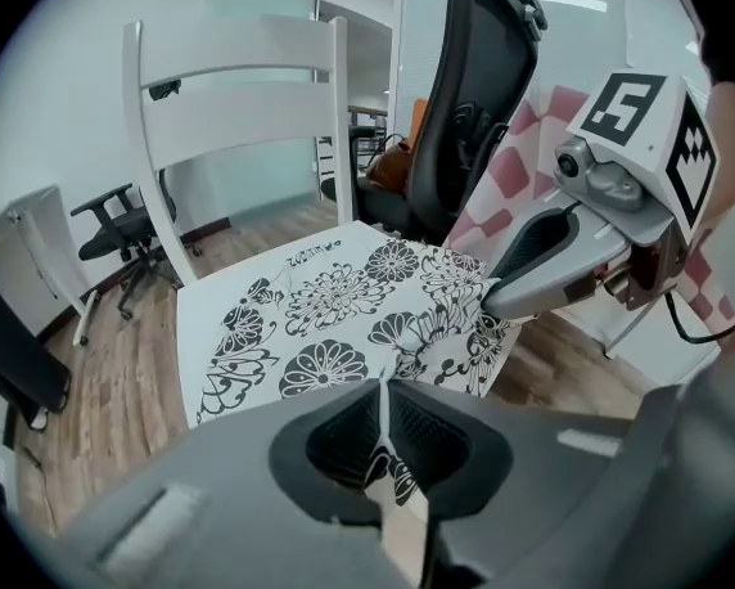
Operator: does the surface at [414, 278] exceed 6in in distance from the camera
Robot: Yes.
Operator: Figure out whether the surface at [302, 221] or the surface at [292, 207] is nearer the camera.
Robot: The surface at [302, 221].
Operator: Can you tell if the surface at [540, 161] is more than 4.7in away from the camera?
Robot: Yes.
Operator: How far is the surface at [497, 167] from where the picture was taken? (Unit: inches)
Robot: The surface at [497, 167] sits about 9.9in away.
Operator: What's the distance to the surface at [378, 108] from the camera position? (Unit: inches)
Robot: The surface at [378, 108] sits about 75.5in away.
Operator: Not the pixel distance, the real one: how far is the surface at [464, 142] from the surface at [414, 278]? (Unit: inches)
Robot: That's roughly 17.4in.
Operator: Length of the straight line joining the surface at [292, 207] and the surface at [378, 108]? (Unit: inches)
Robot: Somewhere around 72.0in.
